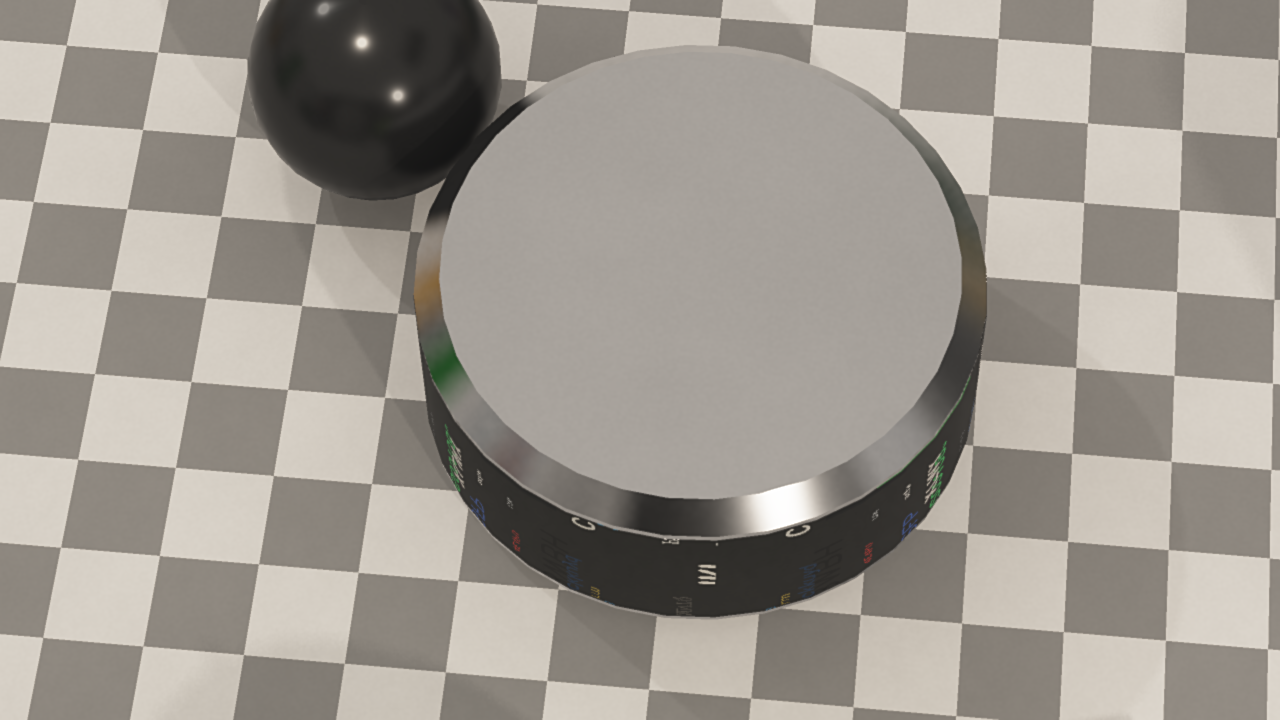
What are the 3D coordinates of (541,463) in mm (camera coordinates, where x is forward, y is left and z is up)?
(536, 14, -15)

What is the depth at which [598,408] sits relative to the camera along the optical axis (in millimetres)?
540

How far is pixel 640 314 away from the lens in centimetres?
54.7

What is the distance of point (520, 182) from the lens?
55.9 cm

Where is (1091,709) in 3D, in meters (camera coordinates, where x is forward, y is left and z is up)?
(0.554, -0.067, -0.052)

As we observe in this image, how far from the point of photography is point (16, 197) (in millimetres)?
600

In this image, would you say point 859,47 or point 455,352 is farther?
point 859,47

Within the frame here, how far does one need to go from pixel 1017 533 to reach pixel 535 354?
0.08 m

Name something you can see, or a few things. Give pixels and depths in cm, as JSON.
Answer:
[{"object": "can", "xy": [700, 330], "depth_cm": 54.6}]

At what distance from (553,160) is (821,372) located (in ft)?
0.18

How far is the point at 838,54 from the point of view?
612 millimetres

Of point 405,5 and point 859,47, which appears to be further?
point 859,47

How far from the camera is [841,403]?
540mm

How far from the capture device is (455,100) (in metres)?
0.57

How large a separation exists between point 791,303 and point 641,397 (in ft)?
0.09

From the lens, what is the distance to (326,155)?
0.57m

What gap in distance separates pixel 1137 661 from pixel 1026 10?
118mm
